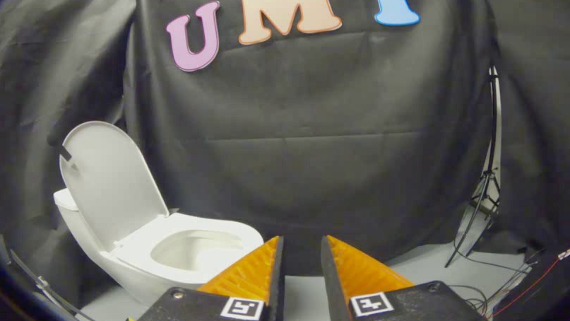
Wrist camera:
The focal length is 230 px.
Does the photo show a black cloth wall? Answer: yes
